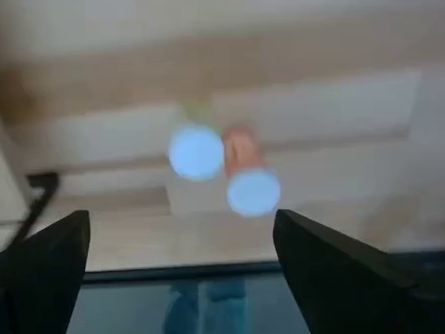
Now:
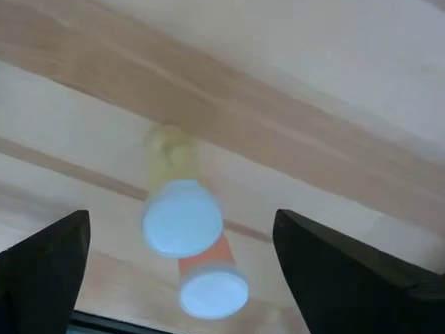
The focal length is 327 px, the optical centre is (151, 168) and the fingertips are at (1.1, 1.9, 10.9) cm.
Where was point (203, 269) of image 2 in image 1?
[235, 177]
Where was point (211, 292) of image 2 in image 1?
[250, 191]
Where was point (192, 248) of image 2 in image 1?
[215, 165]
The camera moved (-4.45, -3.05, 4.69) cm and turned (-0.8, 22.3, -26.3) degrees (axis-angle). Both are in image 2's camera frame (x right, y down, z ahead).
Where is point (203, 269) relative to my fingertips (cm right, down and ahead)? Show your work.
Same point in image 1: (235, 177)
Lens distortion: small
Without the rotation = (235, 177) rotated by (0.8, -22.3, 26.3) degrees = (99, 179)
Disparity in x = 99 - 203 = -104 px
Pixels from centre = 99 - 151 = -52 px
Depth = (focal length * move right - pixels from centre * move ahead) / disparity = (327 * (-4.45) - (-52) * 4.69) / (-104) = (-1455.15 - (-243.88)) / (-104) = -1211.27 / (-104) = 11.6 cm
Right of the camera = (x - centre x) * depth / focal length = (203 - 151) * 11.6 / 327 = 1.8 cm
Down from the camera = (y - centre y) * depth / focal length = (269 - 168) * 11.6 / 327 = 3.6 cm
Offset = (right, down, depth) - fingertips = (1.8, 3.6, 11.6) - (1.1, 1.9, 10.9) = (0.7, 1.7, 0.7) cm
Between the fingers? no
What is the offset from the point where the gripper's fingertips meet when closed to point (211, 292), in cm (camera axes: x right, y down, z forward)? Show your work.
Same point in image 1: (250, 191)
Lens distortion: small
Without the rotation = (250, 191) rotated by (0.8, -22.3, 26.3) degrees = (105, 198)
Disparity in x = 105 - 211 = -106 px
Pixels from centre = 105 - 151 = -46 px
Depth = (focal length * move right - pixels from centre * move ahead) / disparity = (327 * (-4.45) - (-46) * 4.69) / (-106) = (-1455.15 - (-215.74)) / (-106) = -1239.41 / (-106) = 11.7 cm
Right of the camera = (x - centre x) * depth / focal length = (211 - 151) * 11.7 / 327 = 2.1 cm
Down from the camera = (y - centre y) * depth / focal length = (292 - 168) * 11.7 / 327 = 4.4 cm
Offset = (right, down, depth) - fingertips = (2.1, 4.4, 11.7) - (1.1, 1.9, 10.9) = (1.0, 2.5, 0.8) cm
Between the fingers? no
